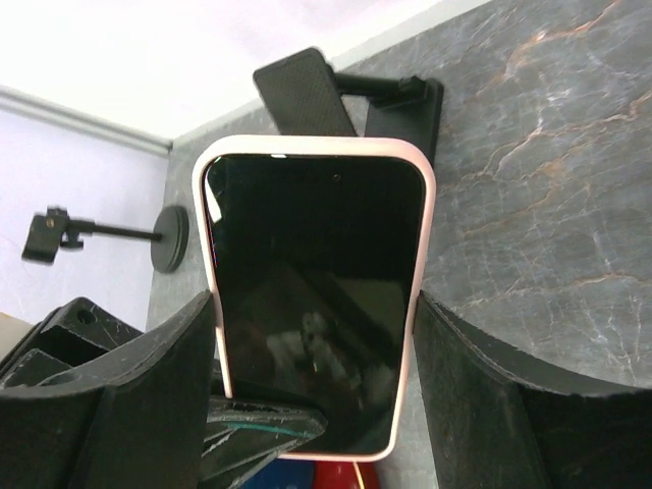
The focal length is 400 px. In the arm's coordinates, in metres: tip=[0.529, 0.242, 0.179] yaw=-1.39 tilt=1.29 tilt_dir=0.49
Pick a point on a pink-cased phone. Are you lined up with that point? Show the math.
Pink-cased phone: pixel (234, 145)
Where the gripper would land, going straight down: (319, 300)
Error right in the picture ~ 0.013 m (as if seen from straight overhead; perspective puts the point's pixel left of the landing spot)
Error up in the picture ~ 0.040 m
Picture right, in the arm's axes = (cos(yaw), sin(yaw)) = (cos(-1.39), sin(-1.39)) = (0.180, -0.984)
Picture up, in the arm's axes = (-sin(yaw), cos(yaw)) = (0.984, 0.180)
Move = error right * picture right + error up * picture up = 0.013 * (0.180, -0.984) + 0.040 * (0.984, 0.180) = (0.042, -0.006) m
Target = tip + move = (0.529, 0.242) + (0.042, -0.006) = (0.571, 0.236) m
Length of the move = sqrt(0.042**2 + (-0.006)**2) = 0.042 m
Lined up (within 0.02 m)? 0.042 >= 0.02, so no
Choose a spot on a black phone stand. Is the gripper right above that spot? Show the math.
Black phone stand: pixel (302, 91)
Where the gripper would land, going straight down: (319, 300)
Error right in the picture ~ -0.051 m
Error up in the picture ~ 0.139 m
Picture right, in the arm's axes = (cos(yaw), sin(yaw)) = (cos(-1.39), sin(-1.39)) = (0.180, -0.984)
Picture up, in the arm's axes = (-sin(yaw), cos(yaw)) = (0.984, 0.180)
Move = error right * picture right + error up * picture up = -0.051 * (0.180, -0.984) + 0.139 * (0.984, 0.180) = (0.128, 0.075) m
Target = tip + move = (0.529, 0.242) + (0.128, 0.075) = (0.657, 0.317) m
Length of the move = sqrt(0.128**2 + 0.075**2) = 0.148 m
Lined up (within 0.02 m)? 0.148 >= 0.02, so no
